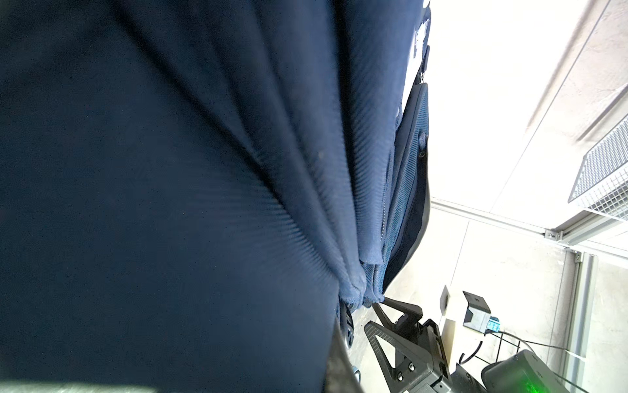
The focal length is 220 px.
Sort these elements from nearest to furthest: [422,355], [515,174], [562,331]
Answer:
1. [422,355]
2. [515,174]
3. [562,331]

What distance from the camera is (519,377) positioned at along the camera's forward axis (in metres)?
0.25

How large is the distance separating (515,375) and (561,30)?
1.370 feet

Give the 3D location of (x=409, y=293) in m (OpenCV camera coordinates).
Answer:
(0.354, 0.366, 0.806)

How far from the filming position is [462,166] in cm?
61.9

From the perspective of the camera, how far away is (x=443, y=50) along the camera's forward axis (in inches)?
15.19

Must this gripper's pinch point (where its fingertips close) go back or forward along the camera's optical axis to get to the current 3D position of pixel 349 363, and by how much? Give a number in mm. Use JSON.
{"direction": "back", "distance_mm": 28}

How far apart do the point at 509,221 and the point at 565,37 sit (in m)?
0.62

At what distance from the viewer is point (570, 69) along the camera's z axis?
0.33 meters

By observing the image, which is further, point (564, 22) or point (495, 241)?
point (495, 241)

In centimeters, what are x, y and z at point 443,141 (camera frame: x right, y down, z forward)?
(33.6, -10.9, 57.0)

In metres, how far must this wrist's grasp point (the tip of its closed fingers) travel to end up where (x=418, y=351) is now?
0.26

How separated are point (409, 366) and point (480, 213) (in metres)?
0.72

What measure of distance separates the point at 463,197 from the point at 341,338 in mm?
859

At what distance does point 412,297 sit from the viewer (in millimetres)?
797

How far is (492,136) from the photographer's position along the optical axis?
48.6 cm

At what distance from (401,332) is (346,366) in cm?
29.0

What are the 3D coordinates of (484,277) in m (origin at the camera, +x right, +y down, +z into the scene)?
(0.571, 0.283, 0.734)

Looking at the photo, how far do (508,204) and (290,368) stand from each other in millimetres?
861

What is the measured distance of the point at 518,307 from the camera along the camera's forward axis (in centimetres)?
67.2

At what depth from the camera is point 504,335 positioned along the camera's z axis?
659 millimetres

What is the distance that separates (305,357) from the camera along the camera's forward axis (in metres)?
0.06

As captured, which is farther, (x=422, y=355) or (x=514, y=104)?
(x=514, y=104)

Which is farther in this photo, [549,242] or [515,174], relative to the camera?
[549,242]

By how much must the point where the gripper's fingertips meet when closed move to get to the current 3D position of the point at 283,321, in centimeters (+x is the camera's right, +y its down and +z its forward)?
(-0.8, -1.7, -3.5)

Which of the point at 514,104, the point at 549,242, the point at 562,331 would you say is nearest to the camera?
the point at 514,104

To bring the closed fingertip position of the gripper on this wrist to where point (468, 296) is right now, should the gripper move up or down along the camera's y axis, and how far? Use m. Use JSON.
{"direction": "down", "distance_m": 0.077}
